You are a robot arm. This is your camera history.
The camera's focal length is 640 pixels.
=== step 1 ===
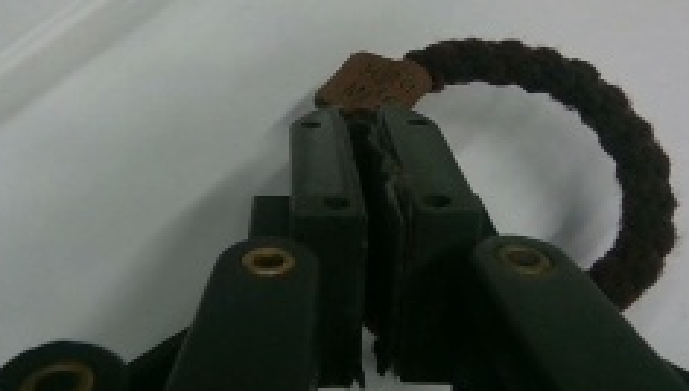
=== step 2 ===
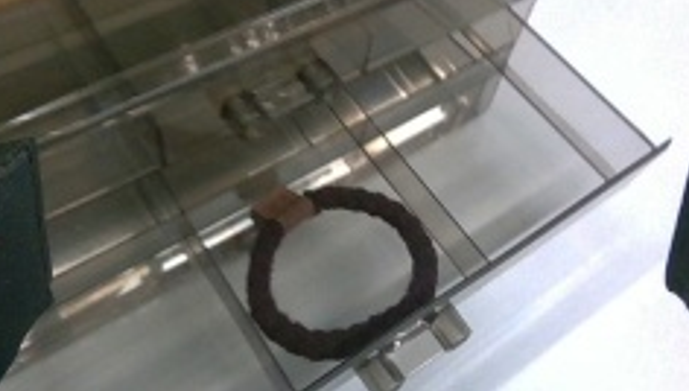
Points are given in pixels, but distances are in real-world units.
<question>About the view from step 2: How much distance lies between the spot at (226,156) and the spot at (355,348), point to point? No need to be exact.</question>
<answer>Estimated: 70mm.</answer>
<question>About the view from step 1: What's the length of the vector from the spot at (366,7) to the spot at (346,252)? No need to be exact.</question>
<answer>Around 84mm.</answer>
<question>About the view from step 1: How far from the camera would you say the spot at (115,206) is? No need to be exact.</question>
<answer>About 126mm.</answer>
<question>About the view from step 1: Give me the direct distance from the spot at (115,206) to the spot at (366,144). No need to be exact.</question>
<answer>About 57mm apart.</answer>
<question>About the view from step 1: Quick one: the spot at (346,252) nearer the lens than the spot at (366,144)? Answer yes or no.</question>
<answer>Yes</answer>
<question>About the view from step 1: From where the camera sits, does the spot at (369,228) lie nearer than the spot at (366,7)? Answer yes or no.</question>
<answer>Yes</answer>
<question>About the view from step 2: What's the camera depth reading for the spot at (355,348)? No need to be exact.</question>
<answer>Roughly 197mm from the viewpoint.</answer>
